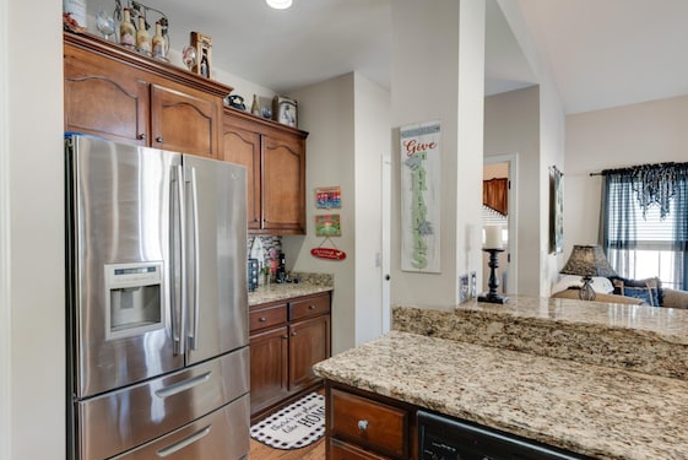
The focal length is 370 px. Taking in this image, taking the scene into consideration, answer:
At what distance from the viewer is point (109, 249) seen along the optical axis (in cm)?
158

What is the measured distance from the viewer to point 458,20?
5.46 feet

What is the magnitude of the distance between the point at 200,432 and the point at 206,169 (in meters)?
1.41

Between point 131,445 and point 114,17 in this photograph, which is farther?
point 114,17

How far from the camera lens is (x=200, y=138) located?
244 cm

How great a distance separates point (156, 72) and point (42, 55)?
2.41ft

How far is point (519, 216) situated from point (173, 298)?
123 inches

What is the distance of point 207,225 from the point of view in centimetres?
199

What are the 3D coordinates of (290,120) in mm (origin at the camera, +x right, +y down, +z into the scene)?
(-504, -1008, 3461)

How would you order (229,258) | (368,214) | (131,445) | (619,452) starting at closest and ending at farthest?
(619,452), (131,445), (229,258), (368,214)

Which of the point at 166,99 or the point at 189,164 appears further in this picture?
the point at 166,99

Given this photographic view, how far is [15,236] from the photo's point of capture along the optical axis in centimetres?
139

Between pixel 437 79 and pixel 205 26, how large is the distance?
1.70 m

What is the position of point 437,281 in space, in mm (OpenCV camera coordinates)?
(419, 234, 1706)

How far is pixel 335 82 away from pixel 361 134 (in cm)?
53

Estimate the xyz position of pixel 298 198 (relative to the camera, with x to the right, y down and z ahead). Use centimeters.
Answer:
(-43, -30, 353)

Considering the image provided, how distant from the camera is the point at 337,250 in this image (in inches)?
133

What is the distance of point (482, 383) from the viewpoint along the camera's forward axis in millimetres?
1194

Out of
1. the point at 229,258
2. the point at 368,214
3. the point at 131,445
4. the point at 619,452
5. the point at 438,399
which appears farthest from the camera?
the point at 368,214

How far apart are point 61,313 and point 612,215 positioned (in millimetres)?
5426

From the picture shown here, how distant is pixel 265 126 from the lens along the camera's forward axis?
3.19 meters

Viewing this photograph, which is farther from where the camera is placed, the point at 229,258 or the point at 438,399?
the point at 229,258

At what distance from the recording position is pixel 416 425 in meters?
1.12
